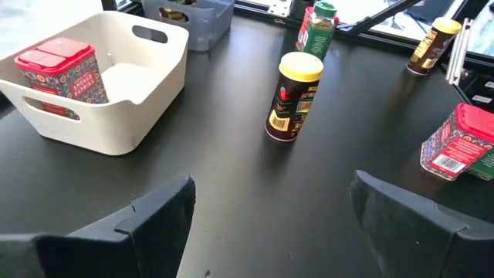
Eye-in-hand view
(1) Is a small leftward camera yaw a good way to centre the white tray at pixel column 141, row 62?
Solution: yes
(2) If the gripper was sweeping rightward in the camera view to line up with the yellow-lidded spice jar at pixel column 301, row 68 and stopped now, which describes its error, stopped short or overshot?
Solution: stopped short
